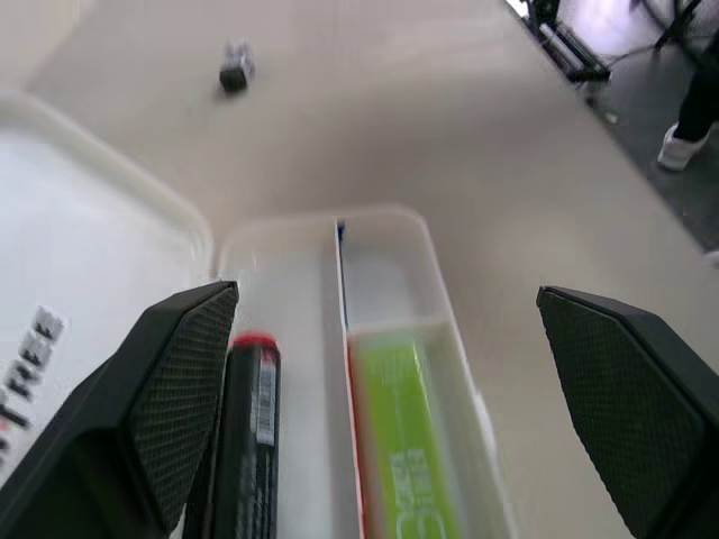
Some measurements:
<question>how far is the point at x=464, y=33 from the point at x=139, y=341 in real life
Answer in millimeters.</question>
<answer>348 mm</answer>
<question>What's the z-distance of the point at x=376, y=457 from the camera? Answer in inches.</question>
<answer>5.0 in</answer>
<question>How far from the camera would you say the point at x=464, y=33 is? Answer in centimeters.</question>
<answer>33.4 cm</answer>
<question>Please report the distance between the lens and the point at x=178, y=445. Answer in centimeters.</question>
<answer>6.9 cm</answer>
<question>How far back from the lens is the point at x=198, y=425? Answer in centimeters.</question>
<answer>7.7 cm</answer>
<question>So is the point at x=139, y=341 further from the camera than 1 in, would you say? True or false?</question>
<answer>true</answer>
